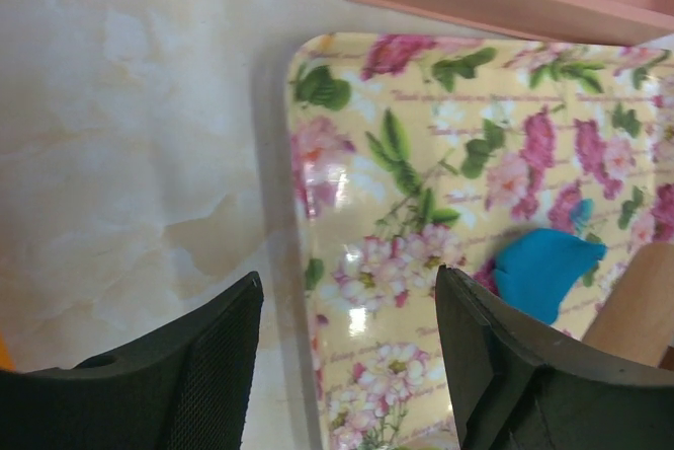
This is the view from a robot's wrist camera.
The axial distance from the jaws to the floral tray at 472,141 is 10.0 cm.
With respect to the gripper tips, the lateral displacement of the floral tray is 6.1 cm right.
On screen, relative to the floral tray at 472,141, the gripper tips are lower.
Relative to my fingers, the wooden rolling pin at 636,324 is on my right.
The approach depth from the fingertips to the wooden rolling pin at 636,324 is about 0.7 cm.
